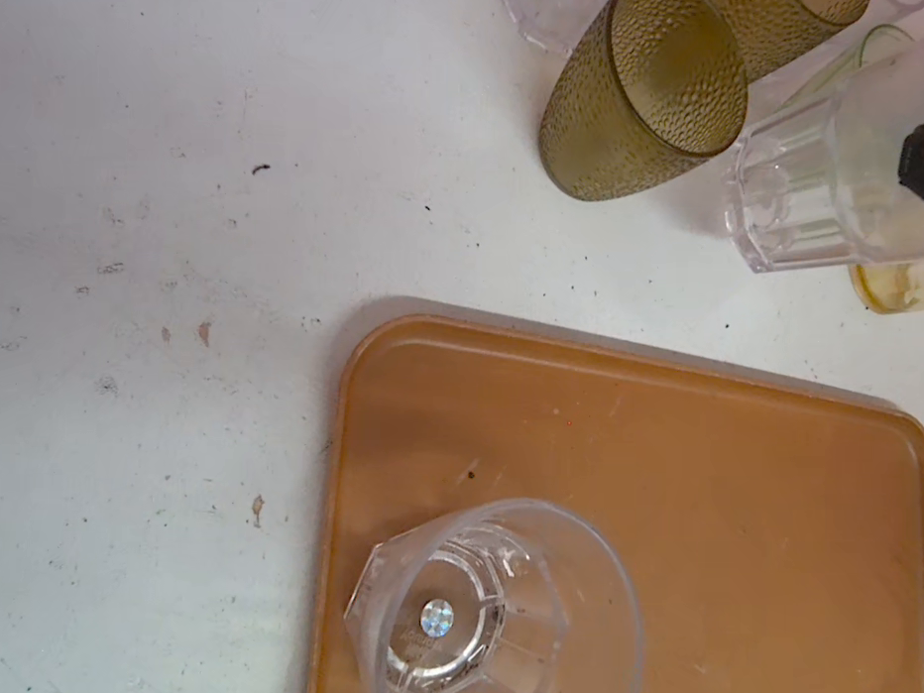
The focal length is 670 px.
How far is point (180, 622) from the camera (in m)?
0.23
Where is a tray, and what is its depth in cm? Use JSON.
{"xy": [760, 495], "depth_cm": 36.6}
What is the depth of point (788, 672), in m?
0.36
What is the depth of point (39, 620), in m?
0.21
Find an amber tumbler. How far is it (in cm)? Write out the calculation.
Pixel: (648, 102)
Opposite edges: (574, 50), (720, 152)
Span in the image = sqrt((720 - 574)**2 + (152 - 50)**2) = 178 px
Real span ~ 7.1 cm
Depth = focal length * real span / span in the image = 670 * 7.1 / 178 = 26.7 cm
